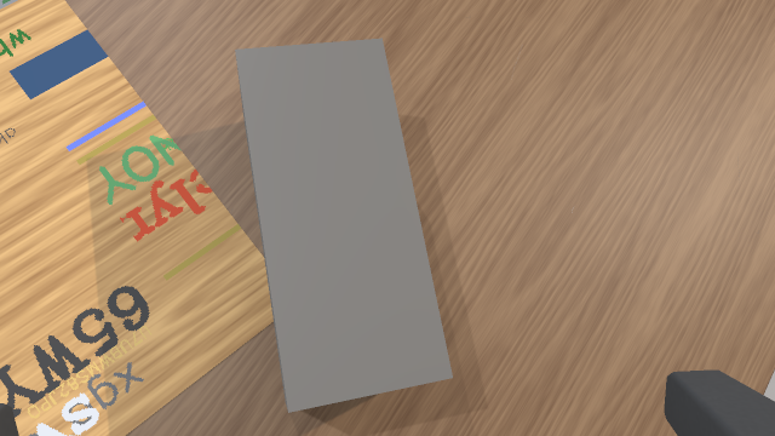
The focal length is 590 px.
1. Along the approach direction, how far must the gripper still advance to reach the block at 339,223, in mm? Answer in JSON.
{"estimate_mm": 124}
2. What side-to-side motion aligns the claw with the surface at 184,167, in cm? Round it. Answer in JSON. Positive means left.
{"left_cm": 8}
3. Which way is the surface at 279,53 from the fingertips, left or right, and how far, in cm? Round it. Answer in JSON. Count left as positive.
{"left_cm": 3}
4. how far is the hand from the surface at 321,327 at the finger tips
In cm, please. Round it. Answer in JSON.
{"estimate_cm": 11}
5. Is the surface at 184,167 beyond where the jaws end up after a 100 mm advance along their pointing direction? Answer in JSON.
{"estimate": true}
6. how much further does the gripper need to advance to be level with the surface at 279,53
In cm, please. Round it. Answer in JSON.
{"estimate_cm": 15}
